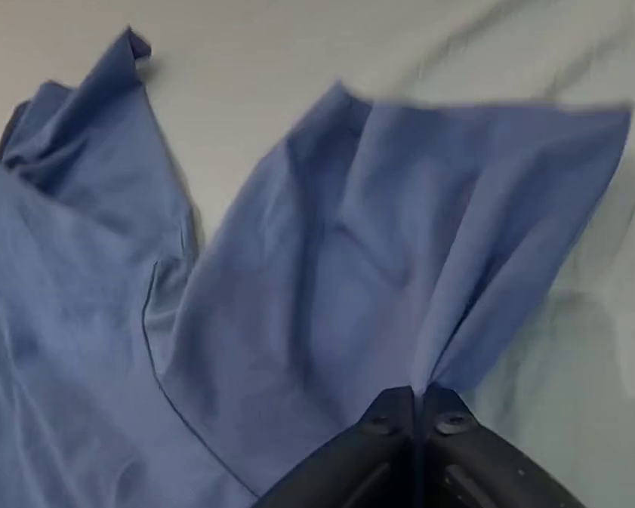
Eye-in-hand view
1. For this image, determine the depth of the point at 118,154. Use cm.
approximately 24.5 centimeters
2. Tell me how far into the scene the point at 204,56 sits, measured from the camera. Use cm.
approximately 27.4 centimeters
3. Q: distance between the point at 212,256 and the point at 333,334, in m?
approximately 0.062 meters
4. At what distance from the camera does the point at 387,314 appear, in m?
approximately 0.156 meters
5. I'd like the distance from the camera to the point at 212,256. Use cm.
approximately 18.3 centimeters
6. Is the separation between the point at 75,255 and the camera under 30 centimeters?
yes
